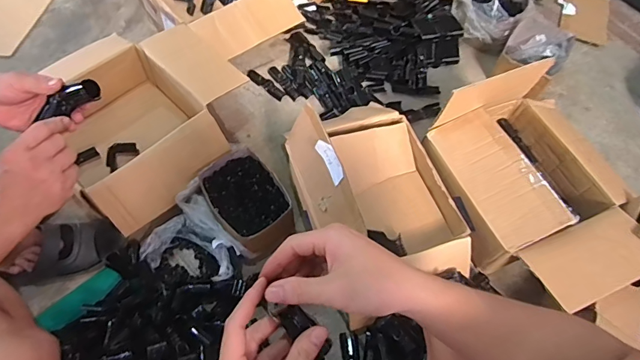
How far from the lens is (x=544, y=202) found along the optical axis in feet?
2.722

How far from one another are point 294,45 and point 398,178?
0.524 m

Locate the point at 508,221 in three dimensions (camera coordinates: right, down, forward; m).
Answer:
(0.364, 0.081, 0.833)

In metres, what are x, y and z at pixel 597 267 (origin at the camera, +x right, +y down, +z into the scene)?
(0.506, 0.161, 0.792)

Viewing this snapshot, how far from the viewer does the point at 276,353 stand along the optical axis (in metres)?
0.396

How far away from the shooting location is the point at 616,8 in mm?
1409

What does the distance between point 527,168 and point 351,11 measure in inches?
27.28

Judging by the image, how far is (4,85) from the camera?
56.5cm

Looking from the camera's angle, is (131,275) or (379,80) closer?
(131,275)

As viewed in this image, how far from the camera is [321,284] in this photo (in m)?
0.359

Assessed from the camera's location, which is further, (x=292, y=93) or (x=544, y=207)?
(x=292, y=93)

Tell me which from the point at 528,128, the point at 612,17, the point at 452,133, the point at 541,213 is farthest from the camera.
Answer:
the point at 612,17

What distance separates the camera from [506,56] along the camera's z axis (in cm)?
115.7

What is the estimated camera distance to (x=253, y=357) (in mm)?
383

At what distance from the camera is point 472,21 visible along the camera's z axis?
47.73 inches

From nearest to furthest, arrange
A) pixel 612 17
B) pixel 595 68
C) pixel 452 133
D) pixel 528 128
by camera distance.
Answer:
1. pixel 452 133
2. pixel 528 128
3. pixel 595 68
4. pixel 612 17

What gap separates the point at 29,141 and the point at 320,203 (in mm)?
478

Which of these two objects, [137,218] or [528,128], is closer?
[137,218]

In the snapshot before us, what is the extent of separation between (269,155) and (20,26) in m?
0.826

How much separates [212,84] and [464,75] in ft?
2.342

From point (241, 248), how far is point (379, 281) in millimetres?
547

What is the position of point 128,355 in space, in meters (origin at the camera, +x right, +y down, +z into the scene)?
(-0.317, 0.289, 0.674)

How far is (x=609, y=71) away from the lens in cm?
126.5
